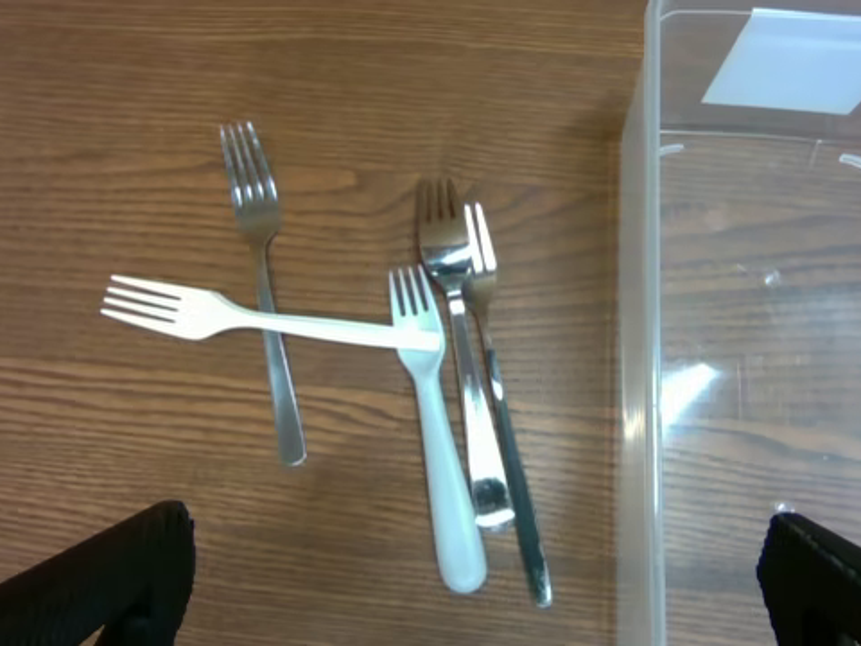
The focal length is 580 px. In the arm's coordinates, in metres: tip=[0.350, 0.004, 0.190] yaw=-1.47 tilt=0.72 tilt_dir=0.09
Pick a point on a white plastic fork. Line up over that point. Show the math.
White plastic fork: pixel (178, 311)
Where the gripper would land: (474, 497)
Gap right in the image ≈ -0.158 m
Gap up in the image ≈ 0.092 m
Image right, in the arm's axes = (cos(yaw), sin(yaw)) = (cos(-1.47), sin(-1.47)) = (0.101, -0.995)
Image up, in the arm's axes = (-sin(yaw), cos(yaw)) = (0.995, 0.101)
Move = gap right × image right + gap up × image up = -0.158 × (0.101, -0.995) + 0.092 × (0.995, 0.101) = (0.076, 0.167) m
Goal = tip + move = (0.350, 0.004) + (0.076, 0.167) = (0.426, 0.171) m
Distance to move = √(0.076² + 0.167²) = 0.183 m
Lined up before the move (within 0.02 m)? 0.183 ≥ 0.02, so no
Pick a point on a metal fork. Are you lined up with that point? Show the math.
Metal fork: pixel (445, 244)
Where the gripper would land: (474, 497)
Gap right in the image ≈ -0.016 m
Gap up in the image ≈ 0.128 m
Image right, in the arm's axes = (cos(yaw), sin(yaw)) = (cos(-1.47), sin(-1.47)) = (0.101, -0.995)
Image up, in the arm's axes = (-sin(yaw), cos(yaw)) = (0.995, 0.101)
Move = gap right × image right + gap up × image up = -0.016 × (0.101, -0.995) + 0.128 × (0.995, 0.101) = (0.126, 0.029) m
Goal = tip + move = (0.350, 0.004) + (0.126, 0.029) = (0.476, 0.033) m
Distance to move = √(0.126² + 0.029²) = 0.129 m
Lined up (within 0.02 m)? 0.129 ≥ 0.02, so no
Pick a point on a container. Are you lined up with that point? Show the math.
Container: pixel (834, 151)
Where the gripper would land: (474, 497)
Gap right in the image ≈ 0.204 m
Gap up in the image ≈ 0.191 m
Image right, in the arm's axes = (cos(yaw), sin(yaw)) = (cos(-1.47), sin(-1.47)) = (0.101, -0.995)
Image up, in the arm's axes = (-sin(yaw), cos(yaw)) = (0.995, 0.101)
Move = gap right × image right + gap up × image up = 0.204 × (0.101, -0.995) + 0.191 × (0.995, 0.101) = (0.211, -0.184) m
Goal = tip + move = (0.350, 0.004) + (0.211, -0.184) = (0.561, -0.180) m
Distance to move = √(0.211² + (-0.184)²) = 0.280 m
Lined up (within 0.02 m)? 0.280 ≥ 0.02, so no
